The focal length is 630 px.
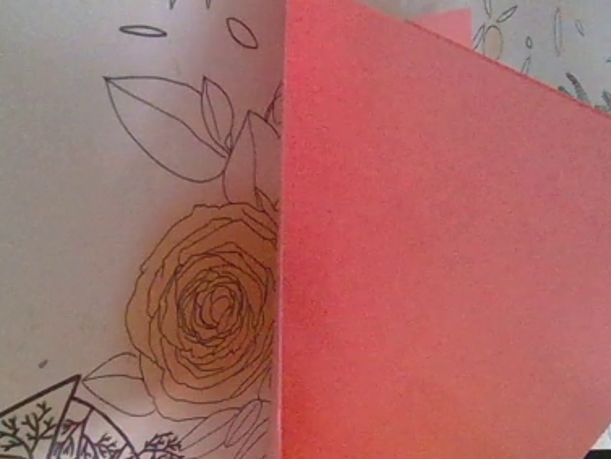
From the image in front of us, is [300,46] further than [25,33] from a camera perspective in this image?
Yes

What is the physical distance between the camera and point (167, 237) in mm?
104

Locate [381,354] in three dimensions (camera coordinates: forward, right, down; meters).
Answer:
(0.121, 0.015, 0.024)

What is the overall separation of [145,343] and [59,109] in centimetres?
4.0

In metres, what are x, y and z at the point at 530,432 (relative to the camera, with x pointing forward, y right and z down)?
(0.123, 0.044, 0.040)

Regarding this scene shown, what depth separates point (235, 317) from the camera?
118 millimetres

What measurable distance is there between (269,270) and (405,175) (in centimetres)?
3.1

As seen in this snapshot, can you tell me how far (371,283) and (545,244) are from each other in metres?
0.03

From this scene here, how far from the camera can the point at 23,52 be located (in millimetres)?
83

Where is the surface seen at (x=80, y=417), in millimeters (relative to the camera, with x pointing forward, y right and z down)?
(98, -36, 30)

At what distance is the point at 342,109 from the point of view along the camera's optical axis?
0.12m

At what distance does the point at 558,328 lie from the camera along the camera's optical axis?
0.12m

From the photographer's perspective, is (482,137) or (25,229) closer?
(25,229)

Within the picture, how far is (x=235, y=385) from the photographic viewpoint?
0.12m

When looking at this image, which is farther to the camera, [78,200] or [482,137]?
[482,137]

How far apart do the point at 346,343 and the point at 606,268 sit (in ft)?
0.16

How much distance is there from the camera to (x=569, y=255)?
117 millimetres

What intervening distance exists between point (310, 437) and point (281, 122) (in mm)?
61

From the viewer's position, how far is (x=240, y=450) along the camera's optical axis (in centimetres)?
12.5

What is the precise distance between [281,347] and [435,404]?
0.105ft

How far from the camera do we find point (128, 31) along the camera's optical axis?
94 mm
